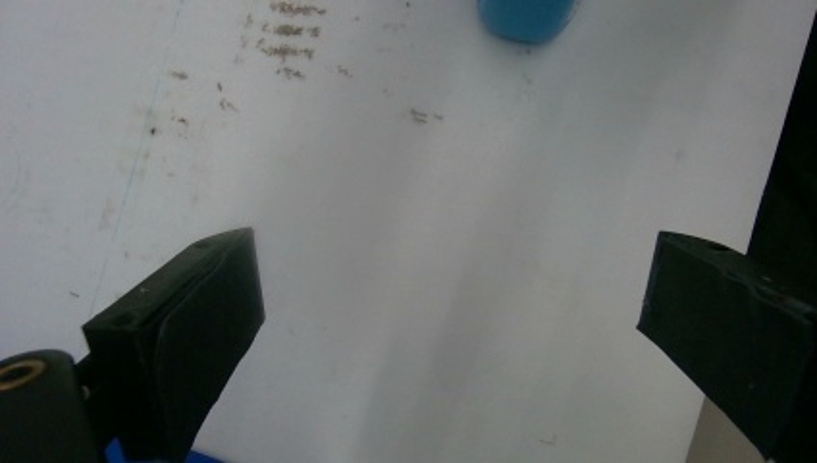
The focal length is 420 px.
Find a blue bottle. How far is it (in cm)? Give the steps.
Location: (528, 22)
Opposite edges: (484, 22), (567, 22)
Apparent size = 567 − 484 = 83 px
Physical size ≈ 3.7 cm
Depth = focal length × physical size / apparent size = 420 × 3.7 / 83 = 18.7 cm
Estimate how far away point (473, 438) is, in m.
0.197
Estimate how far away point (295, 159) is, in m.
0.208
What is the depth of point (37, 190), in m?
0.219
